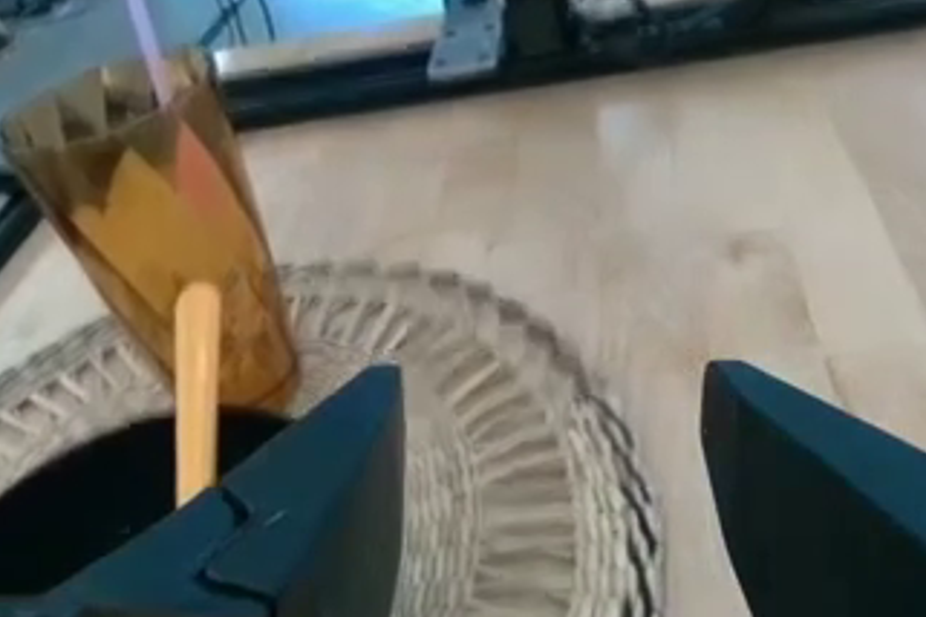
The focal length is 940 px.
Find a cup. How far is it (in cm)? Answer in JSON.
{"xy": [122, 160], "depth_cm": 34.7}
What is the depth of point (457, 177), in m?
0.586
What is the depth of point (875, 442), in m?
0.083
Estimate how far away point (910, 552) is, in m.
0.065
